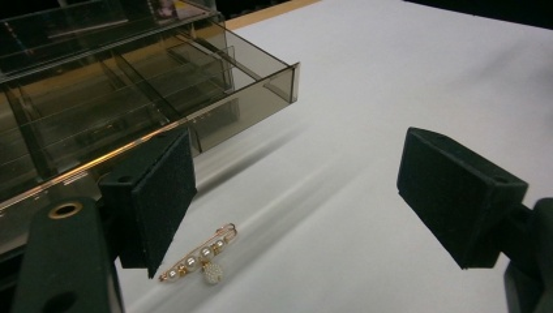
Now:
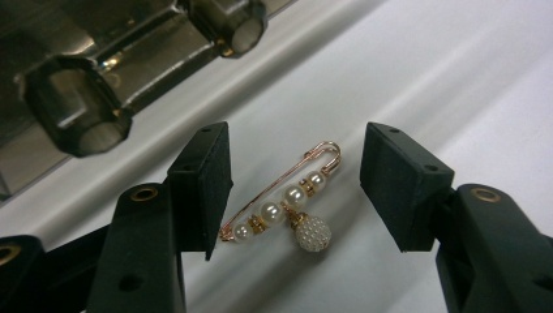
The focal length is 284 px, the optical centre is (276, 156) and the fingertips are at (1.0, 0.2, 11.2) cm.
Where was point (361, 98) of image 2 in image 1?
[253, 201]
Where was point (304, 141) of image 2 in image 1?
[218, 224]
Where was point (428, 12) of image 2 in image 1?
[296, 156]
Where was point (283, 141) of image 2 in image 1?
[206, 224]
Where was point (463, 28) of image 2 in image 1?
[313, 165]
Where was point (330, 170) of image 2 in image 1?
[230, 240]
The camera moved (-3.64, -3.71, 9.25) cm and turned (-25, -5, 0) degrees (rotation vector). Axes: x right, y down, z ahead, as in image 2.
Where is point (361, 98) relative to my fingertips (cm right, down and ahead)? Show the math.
Same point in image 1: (253, 201)
Lens distortion: small
With the camera's turn undone = (253, 201) rotated by (25, 5, 0) degrees = (278, 75)
Shift in x = 278 - 361 = -83 px
Pixels from centre = 278 - 276 = 2 px
Depth = (focal length * move right - pixels from centre * move ahead) / shift = (284 * (-3.64) - 2 * 9.25) / (-83) = (-1033.76 - 18.5) / (-83) = -1052.26 / (-83) = 12.7 cm
Right of the camera = (x - centre x) * depth / focal length = (361 - 276) * 12.7 / 284 = 3.8 cm
Down from the camera = (y - centre y) * depth / focal length = (98 - 156) * 12.7 / 284 = -2.6 cm
From the fingertips = (right, down, depth) - fingertips = (3.8, -2.6, 12.7) - (1.0, 0.2, 11.2) = (2.8, -2.8, 1.5) cm
Between the fingers? no
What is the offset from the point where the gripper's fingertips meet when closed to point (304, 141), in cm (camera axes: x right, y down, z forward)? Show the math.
Same point in image 1: (218, 224)
Lens distortion: small
With the camera's turn undone = (218, 224) rotated by (25, 5, 0) degrees = (244, 98)
Shift in x = 244 - 304 = -60 px
Pixels from centre = 244 - 276 = -32 px
Depth = (focal length * move right - pixels from centre * move ahead) / shift = (284 * (-3.64) - (-32) * 9.25) / (-60) = (-1033.76 - (-296)) / (-60) = -737.76 / (-60) = 12.3 cm
Right of the camera = (x - centre x) * depth / focal length = (304 - 276) * 12.3 / 284 = 1.2 cm
Down from the camera = (y - centre y) * depth / focal length = (141 - 156) * 12.3 / 284 = -0.6 cm
From the fingertips = (right, down, depth) - fingertips = (1.2, -0.6, 12.3) - (1.0, 0.2, 11.2) = (0.2, -0.8, 1.1) cm
Between the fingers? maybe
